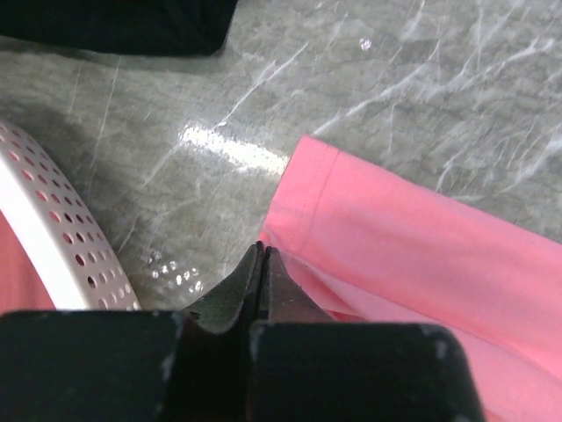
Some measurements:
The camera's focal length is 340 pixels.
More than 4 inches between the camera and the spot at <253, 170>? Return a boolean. True
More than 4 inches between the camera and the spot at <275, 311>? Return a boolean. False
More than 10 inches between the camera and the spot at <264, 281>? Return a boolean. False
